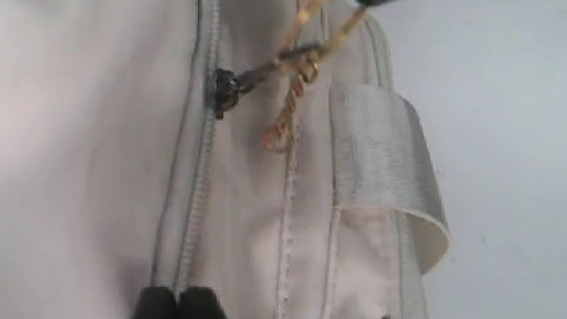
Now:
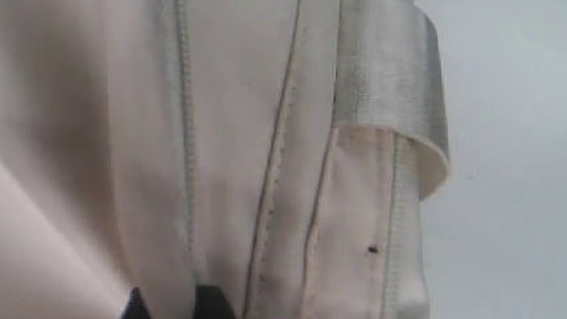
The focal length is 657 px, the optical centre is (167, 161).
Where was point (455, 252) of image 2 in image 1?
[488, 310]
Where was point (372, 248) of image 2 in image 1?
[385, 318]
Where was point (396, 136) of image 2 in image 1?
[395, 211]
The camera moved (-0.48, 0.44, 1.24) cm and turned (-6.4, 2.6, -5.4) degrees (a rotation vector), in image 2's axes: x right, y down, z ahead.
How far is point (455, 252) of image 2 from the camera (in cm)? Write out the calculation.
Match in image 1: (488, 310)
Lens distortion: small
With the camera's turn undone = (488, 310) rotated by (6.4, -2.6, 5.4) degrees = (434, 259)
Parallax in x = 434 - 455 = -21 px
Pixels from centre = 434 - 167 = 267 px
Depth = (focal length · move right - pixels from centre · move ahead) / parallax = (657 · (-0.48) - 267 · 1.24) / (-21) = (-315.36 - 331.08) / (-21) = -646.44 / (-21) = 30.8 cm
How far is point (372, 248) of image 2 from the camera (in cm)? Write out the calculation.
Match in image 1: (385, 318)
Lens distortion: small
With the camera's turn undone = (385, 318) rotated by (6.4, -2.6, 5.4) degrees = (336, 258)
Parallax in x = 336 - 372 = -36 px
Pixels from centre = 336 - 167 = 169 px
Depth = (focal length · move right - pixels from centre · move ahead) / parallax = (657 · (-0.48) - 169 · 1.24) / (-36) = (-315.36 - 209.56) / (-36) = -524.92 / (-36) = 14.6 cm
